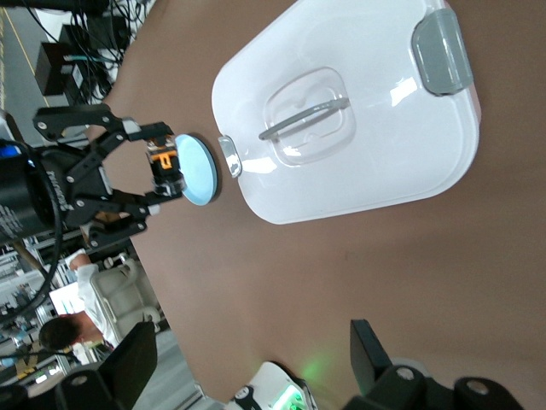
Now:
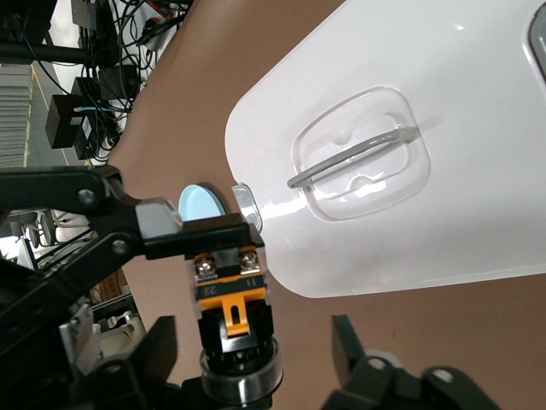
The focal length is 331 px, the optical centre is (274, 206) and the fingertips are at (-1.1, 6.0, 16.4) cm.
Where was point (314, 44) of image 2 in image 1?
[280, 28]
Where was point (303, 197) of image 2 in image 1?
[272, 147]
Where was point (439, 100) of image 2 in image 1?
[362, 80]
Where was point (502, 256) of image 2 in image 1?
[397, 188]
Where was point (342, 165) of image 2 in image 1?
[299, 123]
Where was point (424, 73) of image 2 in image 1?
[353, 59]
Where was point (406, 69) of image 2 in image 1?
[342, 55]
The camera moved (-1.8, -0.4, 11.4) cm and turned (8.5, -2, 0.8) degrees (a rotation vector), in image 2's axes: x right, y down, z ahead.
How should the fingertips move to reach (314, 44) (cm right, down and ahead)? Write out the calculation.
Same point in image 1: (280, 28)
Lens distortion: small
Without the rotation = (280, 28) rotated by (-8.5, 2, -0.8) degrees = (289, 87)
Shift in y = 87 - 44 = 43 px
Pixels from centre = 87 - 206 = -119 px
Depth = (focal length * move down - pixels from centre * move ahead) / shift = (331 * (-0.4) - (-119) * 11.4) / 43 = (-132.4 - (-1356.6)) / 43 = 1224.2 / 43 = 28.5 cm
Right of the camera = (x - centre x) * depth / focal length = (314 - 274) * 28.5 / 331 = 3.4 cm
Down from the camera = (y - centre y) * depth / focal length = (44 - 206) * 28.5 / 331 = -13.9 cm
From the fingertips = (right, down, depth) - fingertips = (3.4, -13.9, 28.5) - (-1.1, 6.0, 16.4) = (4.5, -19.9, 12.1) cm
Between the fingers? no
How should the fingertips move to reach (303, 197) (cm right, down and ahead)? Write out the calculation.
Same point in image 1: (272, 147)
Lens distortion: small
Without the rotation = (272, 147) rotated by (-8.5, 2, -0.8) degrees = (283, 197)
Shift in x = 283 - 303 = -20 px
Pixels from centre = 283 - 274 = 9 px
Depth = (focal length * move right - pixels from centre * move ahead) / shift = (331 * (-1.8) - 9 * 11.4) / (-20) = (-595.8 - 102.6) / (-20) = -698.4 / (-20) = 34.9 cm
Right of the camera = (x - centre x) * depth / focal length = (303 - 274) * 34.9 / 331 = 3.1 cm
Down from the camera = (y - centre y) * depth / focal length = (197 - 206) * 34.9 / 331 = -0.9 cm
From the fingertips = (right, down, depth) - fingertips = (3.1, -0.9, 34.9) - (-1.1, 6.0, 16.4) = (4.2, -6.9, 18.5) cm
Between the fingers? no
